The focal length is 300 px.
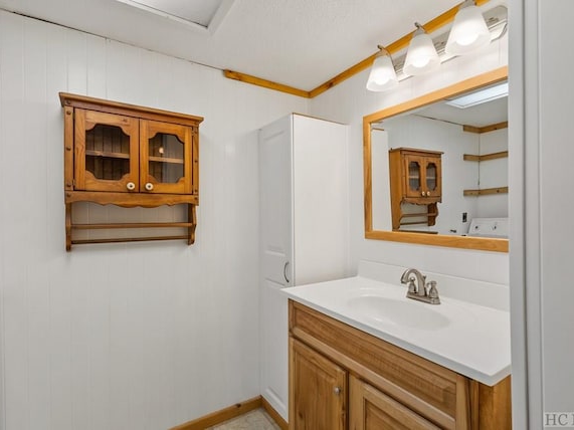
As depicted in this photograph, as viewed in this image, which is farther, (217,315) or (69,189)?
(217,315)

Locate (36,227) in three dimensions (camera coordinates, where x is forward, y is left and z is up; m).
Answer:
(1.55, 1.28, -0.06)

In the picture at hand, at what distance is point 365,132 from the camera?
6.30ft

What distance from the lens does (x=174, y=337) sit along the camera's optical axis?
1.90 meters

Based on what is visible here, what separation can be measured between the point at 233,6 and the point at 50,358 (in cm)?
199

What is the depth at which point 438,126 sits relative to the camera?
1.58 meters

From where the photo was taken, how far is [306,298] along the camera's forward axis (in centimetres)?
147

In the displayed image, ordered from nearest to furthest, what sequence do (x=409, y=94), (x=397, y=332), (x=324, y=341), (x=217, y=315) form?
(x=397, y=332) < (x=324, y=341) < (x=409, y=94) < (x=217, y=315)

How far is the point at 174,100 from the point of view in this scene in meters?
1.92

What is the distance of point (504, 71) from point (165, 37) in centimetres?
171

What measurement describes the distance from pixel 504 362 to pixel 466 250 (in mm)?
677

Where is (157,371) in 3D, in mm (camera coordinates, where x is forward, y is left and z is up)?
(1842, 790, -953)

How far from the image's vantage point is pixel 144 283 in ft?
5.95

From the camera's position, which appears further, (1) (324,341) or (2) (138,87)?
(2) (138,87)

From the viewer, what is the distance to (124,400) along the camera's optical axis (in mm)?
1745

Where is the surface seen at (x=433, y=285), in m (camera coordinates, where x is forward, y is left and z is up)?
(1.42, -0.69, -0.33)

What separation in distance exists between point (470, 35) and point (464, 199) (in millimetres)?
718

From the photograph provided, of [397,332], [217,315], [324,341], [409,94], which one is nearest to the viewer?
[397,332]

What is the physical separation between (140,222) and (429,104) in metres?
1.74

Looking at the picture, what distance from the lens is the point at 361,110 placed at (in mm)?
1970

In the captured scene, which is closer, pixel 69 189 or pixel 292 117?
pixel 69 189

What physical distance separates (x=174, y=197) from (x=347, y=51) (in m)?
1.36

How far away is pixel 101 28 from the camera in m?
1.62
